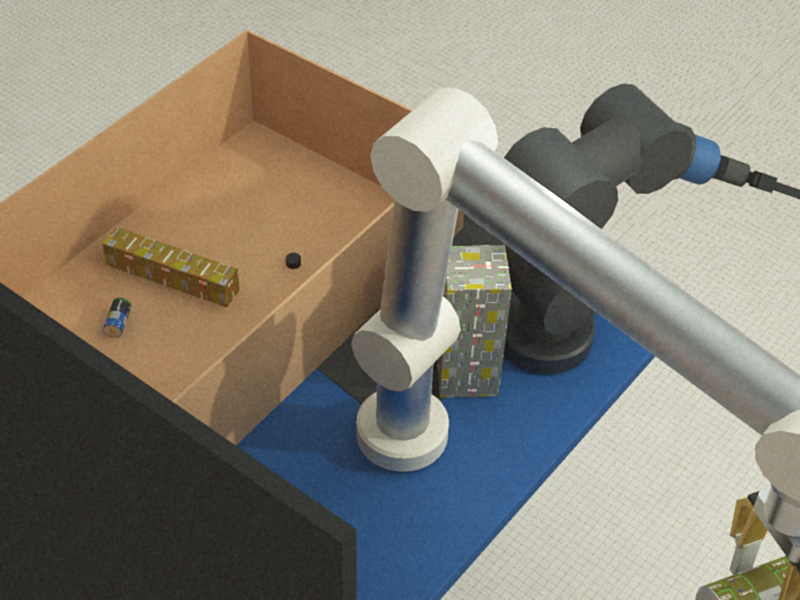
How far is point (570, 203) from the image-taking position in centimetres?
155.8

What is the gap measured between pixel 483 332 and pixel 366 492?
24.2 cm

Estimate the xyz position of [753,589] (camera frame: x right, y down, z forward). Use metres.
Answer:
(0.370, 0.303, 1.420)

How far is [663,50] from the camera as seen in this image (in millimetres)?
3558

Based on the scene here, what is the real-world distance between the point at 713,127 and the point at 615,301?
86.49 inches

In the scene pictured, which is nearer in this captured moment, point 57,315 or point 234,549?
point 234,549

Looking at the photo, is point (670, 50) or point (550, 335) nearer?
point (550, 335)

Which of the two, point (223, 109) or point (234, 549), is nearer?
point (234, 549)

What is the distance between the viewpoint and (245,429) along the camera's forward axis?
5.552 ft

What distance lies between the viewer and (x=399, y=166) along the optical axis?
1.317 m

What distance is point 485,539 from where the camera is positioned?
63.39 inches

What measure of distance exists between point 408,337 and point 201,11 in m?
2.325

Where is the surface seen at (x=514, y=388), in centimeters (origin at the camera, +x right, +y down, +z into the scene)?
(14.9, 11.5, 176.8)

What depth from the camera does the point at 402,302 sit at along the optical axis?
1.475 m

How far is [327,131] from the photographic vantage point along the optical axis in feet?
6.640

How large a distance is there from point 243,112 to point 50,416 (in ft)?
2.396

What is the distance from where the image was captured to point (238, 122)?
2.090 metres
